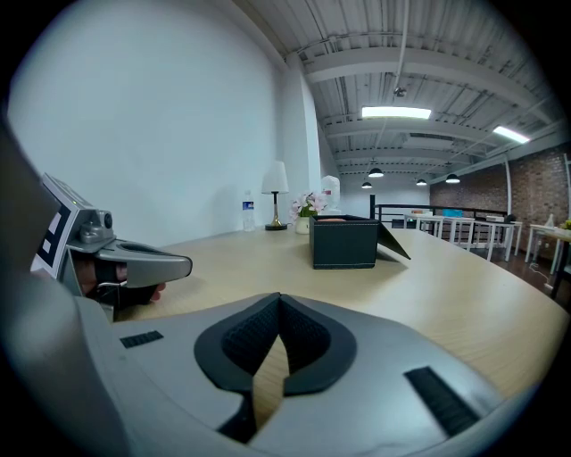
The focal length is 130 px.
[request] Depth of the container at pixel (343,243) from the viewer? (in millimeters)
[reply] 235 mm.
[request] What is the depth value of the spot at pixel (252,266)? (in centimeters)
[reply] 27.7 cm.
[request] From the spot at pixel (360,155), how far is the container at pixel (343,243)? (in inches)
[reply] 190.4 in.
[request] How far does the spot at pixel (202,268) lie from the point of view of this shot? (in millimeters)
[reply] 260 mm.
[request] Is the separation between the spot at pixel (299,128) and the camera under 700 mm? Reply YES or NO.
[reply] NO.
